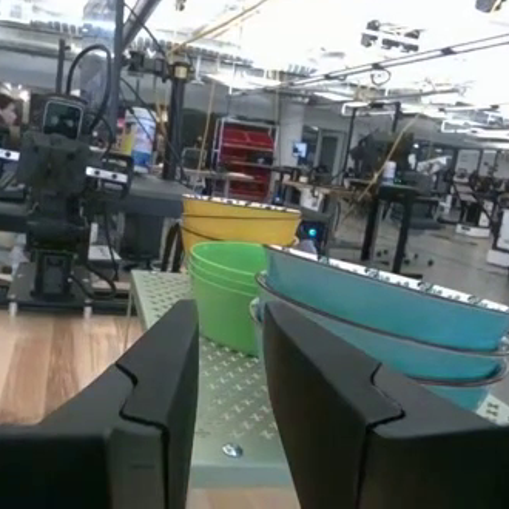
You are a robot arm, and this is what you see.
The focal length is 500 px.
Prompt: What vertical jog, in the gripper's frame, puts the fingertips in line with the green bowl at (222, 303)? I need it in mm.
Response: The gripper should go 104 millimetres down.

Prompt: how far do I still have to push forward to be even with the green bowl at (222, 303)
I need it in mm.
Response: 202 millimetres in the pointing direction.

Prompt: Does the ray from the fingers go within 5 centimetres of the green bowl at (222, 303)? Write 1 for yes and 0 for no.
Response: 0

